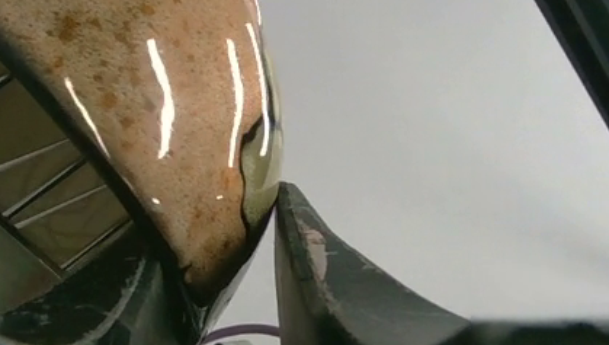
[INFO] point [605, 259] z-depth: 821 millimetres
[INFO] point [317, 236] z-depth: 110 millimetres
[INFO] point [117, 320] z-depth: 73 millimetres
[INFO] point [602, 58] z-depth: 2267 millimetres
